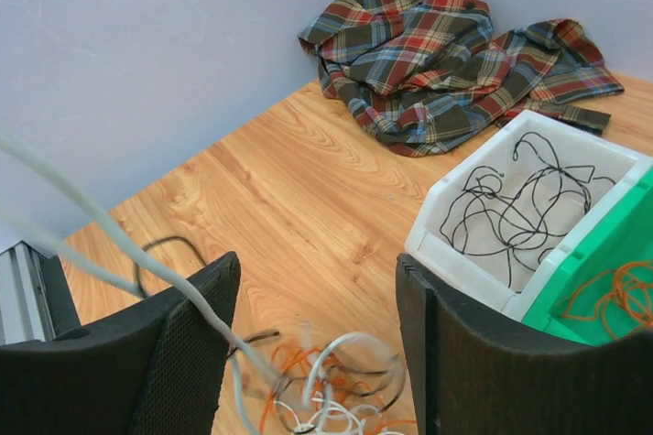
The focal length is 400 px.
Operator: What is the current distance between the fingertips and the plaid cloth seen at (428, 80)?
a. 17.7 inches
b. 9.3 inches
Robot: a.
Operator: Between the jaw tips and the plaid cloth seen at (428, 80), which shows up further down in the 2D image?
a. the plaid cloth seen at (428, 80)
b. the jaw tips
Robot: b.
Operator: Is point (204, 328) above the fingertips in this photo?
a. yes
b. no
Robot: b.
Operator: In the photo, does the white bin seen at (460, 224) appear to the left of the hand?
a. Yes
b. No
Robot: b.
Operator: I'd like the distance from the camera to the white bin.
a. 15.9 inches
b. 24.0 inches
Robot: a.
